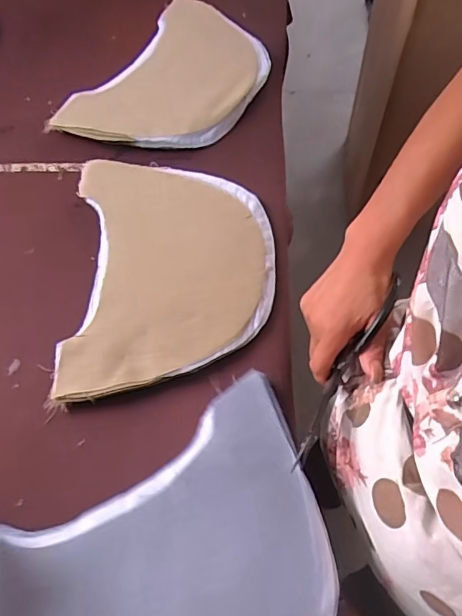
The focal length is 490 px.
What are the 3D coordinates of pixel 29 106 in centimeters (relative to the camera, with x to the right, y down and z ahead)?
(-26.5, -26.6, 66.0)

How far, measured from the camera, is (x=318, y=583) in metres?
0.361

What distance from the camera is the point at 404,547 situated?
13.99 inches

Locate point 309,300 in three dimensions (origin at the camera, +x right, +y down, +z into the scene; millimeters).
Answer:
(71, -7, 441)

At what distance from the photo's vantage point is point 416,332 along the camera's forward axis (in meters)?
0.299

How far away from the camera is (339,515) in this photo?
109.7cm

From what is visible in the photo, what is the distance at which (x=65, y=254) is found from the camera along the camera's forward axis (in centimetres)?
56.5

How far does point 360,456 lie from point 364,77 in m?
1.299

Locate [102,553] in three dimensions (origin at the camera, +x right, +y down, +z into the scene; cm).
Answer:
(-9.6, 18.5, 37.1)

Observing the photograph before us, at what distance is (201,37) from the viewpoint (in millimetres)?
687

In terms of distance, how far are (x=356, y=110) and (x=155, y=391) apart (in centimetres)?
131.2

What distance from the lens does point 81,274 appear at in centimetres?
55.1

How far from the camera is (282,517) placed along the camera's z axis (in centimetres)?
39.2

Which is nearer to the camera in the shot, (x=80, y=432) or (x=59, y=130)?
(x=80, y=432)

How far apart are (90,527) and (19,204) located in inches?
15.05

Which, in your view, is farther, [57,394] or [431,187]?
[57,394]

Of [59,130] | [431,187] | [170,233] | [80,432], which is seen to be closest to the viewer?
[431,187]

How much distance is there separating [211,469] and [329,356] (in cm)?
14.0

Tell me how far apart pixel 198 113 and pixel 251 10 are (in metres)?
0.398

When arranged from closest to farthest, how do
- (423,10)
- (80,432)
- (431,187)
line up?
1. (431,187)
2. (80,432)
3. (423,10)

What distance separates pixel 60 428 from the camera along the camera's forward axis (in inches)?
18.26

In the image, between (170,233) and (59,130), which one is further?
(59,130)

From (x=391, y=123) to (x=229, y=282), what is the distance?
2.931 feet
